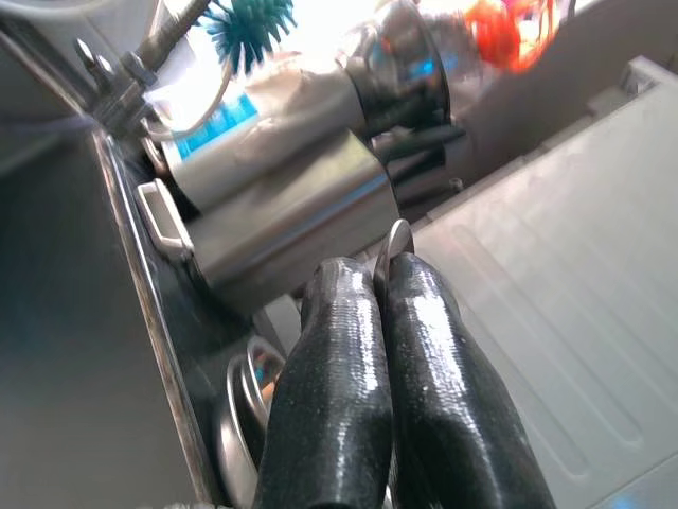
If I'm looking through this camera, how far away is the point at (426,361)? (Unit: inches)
Maybe 2.4 inches.
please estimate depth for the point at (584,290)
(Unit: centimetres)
About 63.6 centimetres.
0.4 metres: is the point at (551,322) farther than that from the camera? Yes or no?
yes
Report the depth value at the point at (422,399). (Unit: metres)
Approximately 0.058 metres.
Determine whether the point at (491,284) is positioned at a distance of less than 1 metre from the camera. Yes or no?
yes
